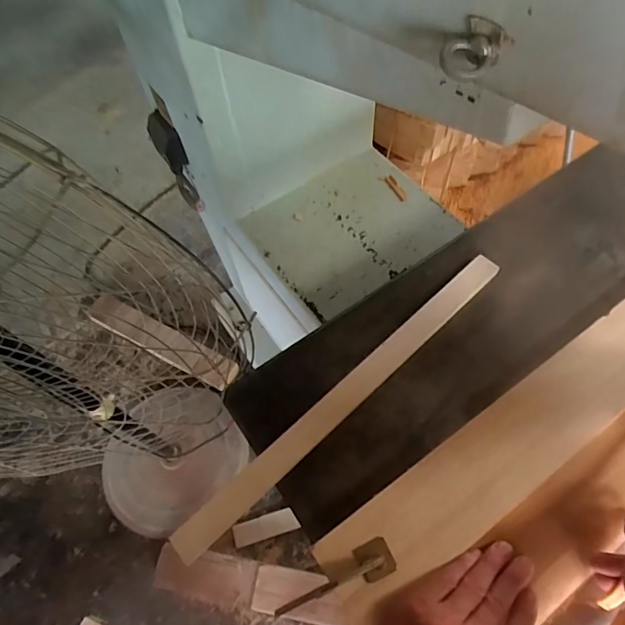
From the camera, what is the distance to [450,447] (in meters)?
0.436

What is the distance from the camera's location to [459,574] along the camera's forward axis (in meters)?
0.373

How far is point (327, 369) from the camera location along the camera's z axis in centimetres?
51.5

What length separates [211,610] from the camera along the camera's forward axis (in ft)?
3.931

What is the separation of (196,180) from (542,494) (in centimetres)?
93.2

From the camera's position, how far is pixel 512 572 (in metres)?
0.376

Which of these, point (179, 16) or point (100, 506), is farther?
point (100, 506)

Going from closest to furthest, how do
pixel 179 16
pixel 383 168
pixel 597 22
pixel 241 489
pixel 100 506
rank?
1. pixel 597 22
2. pixel 241 489
3. pixel 179 16
4. pixel 383 168
5. pixel 100 506

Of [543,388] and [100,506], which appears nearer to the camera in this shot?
[543,388]

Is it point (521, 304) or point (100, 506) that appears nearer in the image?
point (521, 304)

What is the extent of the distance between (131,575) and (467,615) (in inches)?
48.90

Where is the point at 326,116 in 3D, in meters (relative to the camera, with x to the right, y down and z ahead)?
(0.028, -0.398, 0.912)

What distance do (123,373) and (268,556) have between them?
732 mm

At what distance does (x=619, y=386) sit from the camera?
44.8 centimetres

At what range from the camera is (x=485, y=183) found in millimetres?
1493

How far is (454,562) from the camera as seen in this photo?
384 mm

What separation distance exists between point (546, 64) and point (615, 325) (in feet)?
1.029

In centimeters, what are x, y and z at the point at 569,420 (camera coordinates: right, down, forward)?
(24.8, 10.4, 43.3)

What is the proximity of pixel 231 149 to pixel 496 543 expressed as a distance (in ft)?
2.396

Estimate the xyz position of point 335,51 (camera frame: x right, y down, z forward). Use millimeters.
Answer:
(23, -262, 451)

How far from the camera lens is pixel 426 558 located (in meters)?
0.388

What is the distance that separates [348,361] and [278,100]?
1.795 ft

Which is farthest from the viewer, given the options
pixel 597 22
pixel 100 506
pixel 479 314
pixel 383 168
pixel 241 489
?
pixel 100 506
